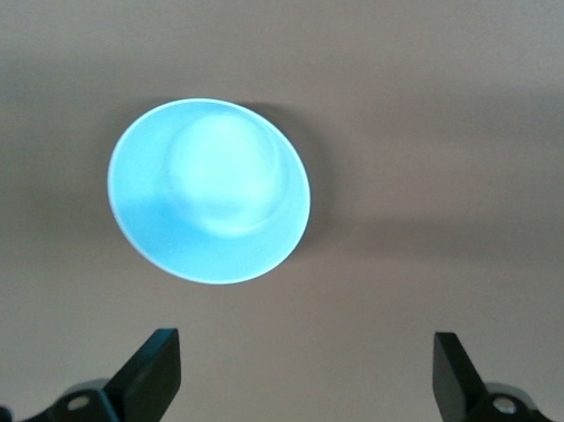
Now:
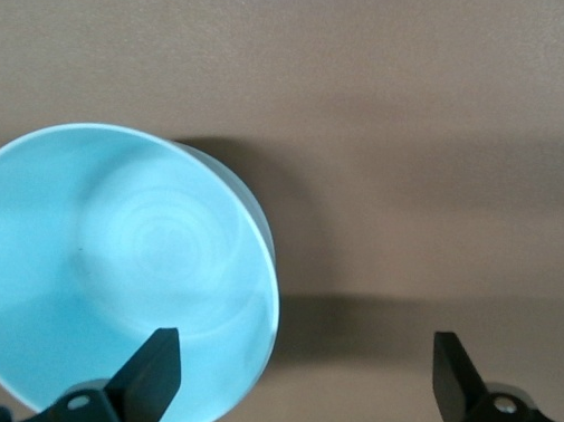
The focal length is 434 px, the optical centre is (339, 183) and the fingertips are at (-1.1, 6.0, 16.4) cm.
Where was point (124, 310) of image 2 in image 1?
[194, 213]
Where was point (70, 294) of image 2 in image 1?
[161, 201]
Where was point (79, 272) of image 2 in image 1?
[166, 187]
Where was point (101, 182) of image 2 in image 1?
[183, 129]
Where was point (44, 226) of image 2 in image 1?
[148, 157]
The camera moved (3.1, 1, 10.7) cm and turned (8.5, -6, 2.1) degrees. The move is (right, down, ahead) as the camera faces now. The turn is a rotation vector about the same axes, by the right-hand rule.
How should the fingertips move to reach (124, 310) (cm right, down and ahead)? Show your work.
Same point in image 1: (194, 213)
Lens distortion: small
With the camera's turn undone = (194, 213) rotated by (-8.5, 6, -2.1) degrees = (243, 282)
Shift in x = 243 − 124 = 119 px
Pixels from centre = 243 − 339 = -96 px
Depth = (focal length × move right − pixels from centre × move ahead) ÷ shift = (434 × 3.1 − (-96) × 10.7) ÷ 119 = (1345.4 − (-1027.2)) ÷ 119 = 2372.6 ÷ 119 = 19.9 cm
Right of the camera = (x − centre x) × depth ÷ focal length = (124 − 339) × 19.9 ÷ 434 = -9.9 cm
Down from the camera = (y − centre y) × depth ÷ focal length = (310 − 183) × 19.9 ÷ 434 = 5.8 cm
From the fingertips = (right, down, depth) − fingertips = (-9.9, 5.8, 19.9) − (-1.1, 6.0, 16.4) = (-8.8, -0.2, 3.5) cm
Between the fingers? no
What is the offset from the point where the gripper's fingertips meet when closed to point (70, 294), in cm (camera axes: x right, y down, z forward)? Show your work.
Same point in image 1: (161, 201)
Lens distortion: small
With the camera's turn undone = (161, 201) rotated by (-8.5, 6, -2.1) degrees = (211, 270)
Shift in x = 211 − 70 = 141 px
Pixels from centre = 211 − 339 = -128 px
Depth = (focal length × move right − pixels from centre × move ahead) ÷ shift = (434 × 3.1 − (-128) × 10.7) ÷ 141 = (1345.4 − (-1369.6)) ÷ 141 = 2715 ÷ 141 = 19.3 cm
Right of the camera ≈ -12.1 cm
Down from the camera ≈ 5.0 cm
From the fingertips = (right, down, depth) − fingertips = (-12.1, 5.0, 19.3) − (-1.1, 6.0, 16.4) = (-11.0, -1.0, 2.9) cm
Between the fingers? no
